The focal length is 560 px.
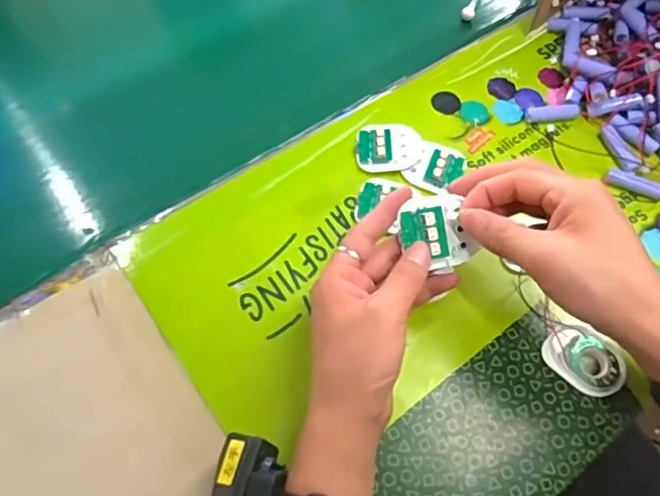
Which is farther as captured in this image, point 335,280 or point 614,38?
point 614,38

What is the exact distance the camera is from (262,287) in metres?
0.445

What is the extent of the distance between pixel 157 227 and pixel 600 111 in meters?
0.415

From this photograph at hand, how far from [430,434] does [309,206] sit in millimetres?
204

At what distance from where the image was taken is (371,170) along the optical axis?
19.32 inches

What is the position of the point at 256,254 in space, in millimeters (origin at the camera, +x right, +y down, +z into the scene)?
(-59, 4, 460)

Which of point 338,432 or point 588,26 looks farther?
point 588,26

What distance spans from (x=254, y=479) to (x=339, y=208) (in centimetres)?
22.7

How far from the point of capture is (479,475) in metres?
0.381

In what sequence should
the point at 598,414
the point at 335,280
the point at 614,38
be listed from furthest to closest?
the point at 614,38 > the point at 598,414 > the point at 335,280

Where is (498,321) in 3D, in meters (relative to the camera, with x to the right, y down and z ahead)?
(0.131, 0.056, 0.432)

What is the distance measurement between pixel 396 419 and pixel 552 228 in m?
0.171

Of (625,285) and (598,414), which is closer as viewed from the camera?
(625,285)

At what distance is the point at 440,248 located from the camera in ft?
1.226

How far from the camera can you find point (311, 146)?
1.658 ft

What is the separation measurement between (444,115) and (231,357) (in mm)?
291

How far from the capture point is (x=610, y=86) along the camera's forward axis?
1.694ft

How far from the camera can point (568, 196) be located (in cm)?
32.3

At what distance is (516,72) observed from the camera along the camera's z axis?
552 mm

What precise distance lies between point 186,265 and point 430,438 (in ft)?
0.736

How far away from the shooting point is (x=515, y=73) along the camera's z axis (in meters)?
0.550

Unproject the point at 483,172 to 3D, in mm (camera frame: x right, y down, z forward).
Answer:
(104, -51, 371)

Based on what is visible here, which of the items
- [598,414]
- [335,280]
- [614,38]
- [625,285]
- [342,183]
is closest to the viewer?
[625,285]
